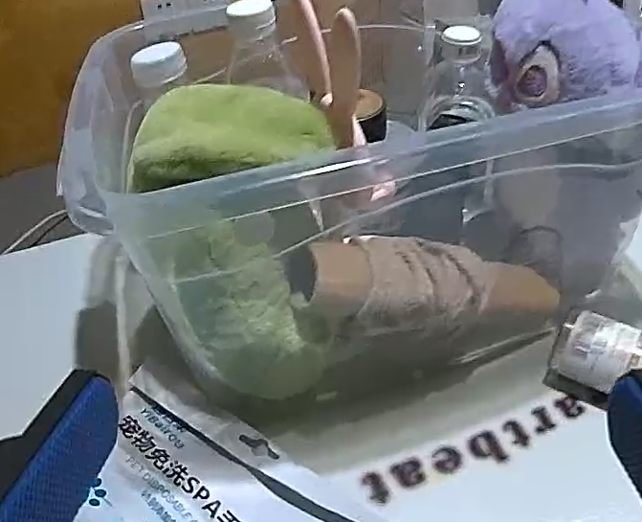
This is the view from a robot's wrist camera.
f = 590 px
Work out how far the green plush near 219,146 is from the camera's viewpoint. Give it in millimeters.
That's 283 mm.
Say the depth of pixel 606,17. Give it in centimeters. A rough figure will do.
31 cm from the camera.
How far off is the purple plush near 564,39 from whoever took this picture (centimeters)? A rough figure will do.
About 31 cm from the camera.
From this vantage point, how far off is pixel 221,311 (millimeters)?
Somewhere near 308 mm.
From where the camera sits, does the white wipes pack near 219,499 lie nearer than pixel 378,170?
No
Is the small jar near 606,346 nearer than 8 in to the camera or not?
No
